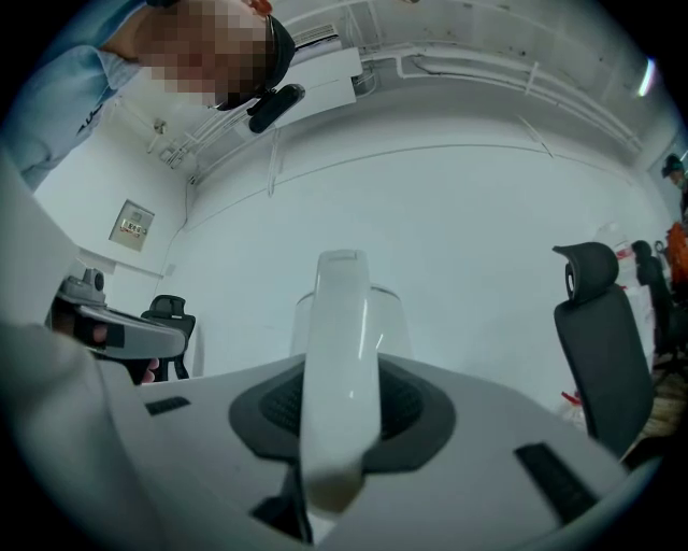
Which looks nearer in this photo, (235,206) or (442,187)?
(442,187)

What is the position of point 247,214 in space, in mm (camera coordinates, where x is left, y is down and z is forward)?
(770, -449, 1081)

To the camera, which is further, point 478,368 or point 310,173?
point 310,173

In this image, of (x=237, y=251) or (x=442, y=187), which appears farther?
(x=237, y=251)

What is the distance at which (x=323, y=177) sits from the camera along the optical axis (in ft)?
3.16

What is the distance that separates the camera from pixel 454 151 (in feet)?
2.55

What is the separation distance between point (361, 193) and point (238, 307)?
1.02 m

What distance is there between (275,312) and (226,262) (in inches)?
24.56

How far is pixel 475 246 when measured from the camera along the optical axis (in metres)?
0.64

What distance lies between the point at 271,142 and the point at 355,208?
1.39 m

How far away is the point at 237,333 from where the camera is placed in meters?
0.86

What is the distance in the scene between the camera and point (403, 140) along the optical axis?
2.887 feet

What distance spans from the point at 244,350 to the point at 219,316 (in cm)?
32.8

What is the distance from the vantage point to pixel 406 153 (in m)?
0.85

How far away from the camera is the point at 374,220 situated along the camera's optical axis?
0.80m

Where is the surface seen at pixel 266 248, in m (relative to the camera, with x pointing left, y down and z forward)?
(0.519, -0.160, 0.946)

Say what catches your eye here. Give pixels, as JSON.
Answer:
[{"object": "handle", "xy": [338, 366]}]

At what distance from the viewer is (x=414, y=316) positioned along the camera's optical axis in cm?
63.8
